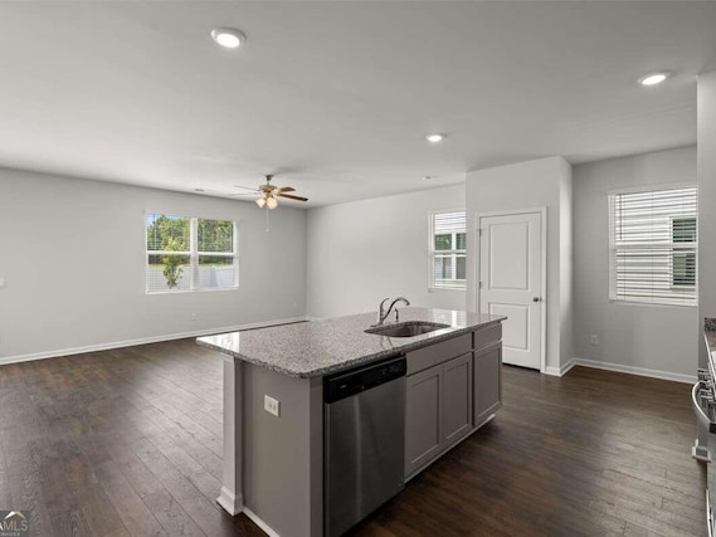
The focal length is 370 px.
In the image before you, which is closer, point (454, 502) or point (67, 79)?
point (454, 502)

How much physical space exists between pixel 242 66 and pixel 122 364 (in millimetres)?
4384

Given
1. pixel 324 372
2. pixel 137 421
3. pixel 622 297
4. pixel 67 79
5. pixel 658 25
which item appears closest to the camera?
pixel 324 372

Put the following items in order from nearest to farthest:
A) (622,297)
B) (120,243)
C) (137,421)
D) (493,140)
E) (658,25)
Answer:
1. (658,25)
2. (137,421)
3. (493,140)
4. (622,297)
5. (120,243)

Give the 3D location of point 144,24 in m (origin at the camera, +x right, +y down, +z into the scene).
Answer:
(-1.17, -1.33, 2.01)

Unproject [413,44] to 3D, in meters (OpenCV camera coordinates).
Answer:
(0.33, -1.34, 2.22)

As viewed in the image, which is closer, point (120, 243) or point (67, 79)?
point (67, 79)

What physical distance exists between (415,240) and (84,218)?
5.38 meters

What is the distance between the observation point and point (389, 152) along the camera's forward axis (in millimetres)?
4416

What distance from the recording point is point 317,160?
4723 millimetres

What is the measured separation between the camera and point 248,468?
2.04 metres

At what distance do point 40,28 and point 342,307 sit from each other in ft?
21.6

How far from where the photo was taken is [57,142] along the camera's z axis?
3922mm

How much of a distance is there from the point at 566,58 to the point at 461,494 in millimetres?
2802

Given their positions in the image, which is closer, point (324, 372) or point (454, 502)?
point (324, 372)

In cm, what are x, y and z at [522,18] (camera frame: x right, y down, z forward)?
(88, -134, 199)

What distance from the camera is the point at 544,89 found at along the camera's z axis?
2.83 metres

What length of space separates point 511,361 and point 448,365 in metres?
2.80

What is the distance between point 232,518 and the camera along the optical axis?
2.02 meters

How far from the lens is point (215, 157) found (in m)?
4.54

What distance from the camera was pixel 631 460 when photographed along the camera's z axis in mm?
2628

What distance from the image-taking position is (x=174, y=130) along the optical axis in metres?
3.59

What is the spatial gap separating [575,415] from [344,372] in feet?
8.77
